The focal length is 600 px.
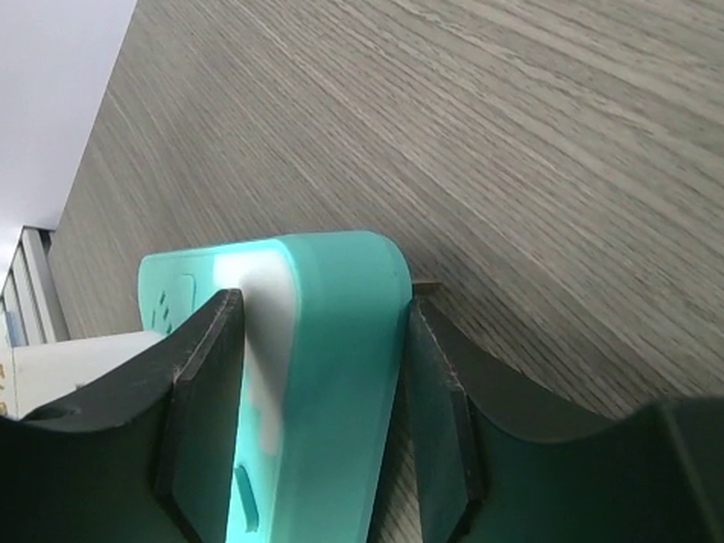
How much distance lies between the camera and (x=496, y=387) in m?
0.09

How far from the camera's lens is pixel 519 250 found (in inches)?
5.68

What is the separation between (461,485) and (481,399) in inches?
0.51

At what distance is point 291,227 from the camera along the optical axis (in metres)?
0.21

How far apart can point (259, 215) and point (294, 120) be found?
38 millimetres

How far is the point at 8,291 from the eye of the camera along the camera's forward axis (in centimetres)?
46.8

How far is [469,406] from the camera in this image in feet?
0.28

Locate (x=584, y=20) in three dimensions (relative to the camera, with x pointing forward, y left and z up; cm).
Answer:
(13.6, -5.1, 5.8)

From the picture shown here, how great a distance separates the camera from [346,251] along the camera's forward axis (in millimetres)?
131

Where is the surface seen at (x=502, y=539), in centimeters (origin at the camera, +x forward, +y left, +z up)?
(7.0, -1.6, -3.1)

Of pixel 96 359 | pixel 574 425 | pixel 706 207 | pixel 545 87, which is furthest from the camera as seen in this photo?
pixel 96 359

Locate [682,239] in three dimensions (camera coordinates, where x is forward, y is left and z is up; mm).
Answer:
(119, -63, 6)

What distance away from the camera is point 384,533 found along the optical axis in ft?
0.55

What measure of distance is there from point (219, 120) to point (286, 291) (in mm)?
153

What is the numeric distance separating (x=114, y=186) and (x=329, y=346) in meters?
0.26

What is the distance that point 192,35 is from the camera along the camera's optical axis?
0.28 metres

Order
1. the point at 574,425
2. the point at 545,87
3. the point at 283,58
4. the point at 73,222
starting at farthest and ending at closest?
the point at 73,222 > the point at 283,58 > the point at 545,87 > the point at 574,425

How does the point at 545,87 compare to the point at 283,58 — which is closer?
the point at 545,87

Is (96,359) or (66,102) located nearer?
(96,359)

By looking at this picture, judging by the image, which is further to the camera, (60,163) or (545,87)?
(60,163)

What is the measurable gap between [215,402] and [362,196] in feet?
0.31

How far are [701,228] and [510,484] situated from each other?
7.7cm

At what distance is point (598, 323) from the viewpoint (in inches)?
5.09
